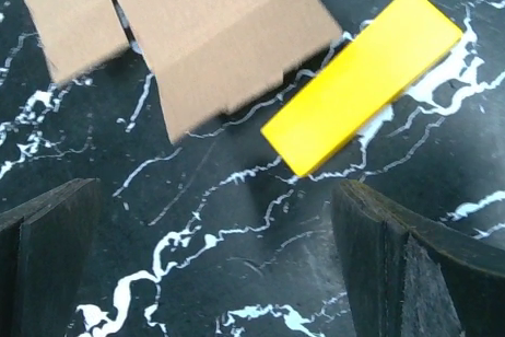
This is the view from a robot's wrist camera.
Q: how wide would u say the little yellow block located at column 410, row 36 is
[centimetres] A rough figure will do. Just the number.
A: 3
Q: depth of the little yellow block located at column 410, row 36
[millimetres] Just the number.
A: 171
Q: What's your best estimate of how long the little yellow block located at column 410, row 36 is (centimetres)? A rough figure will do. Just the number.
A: 9
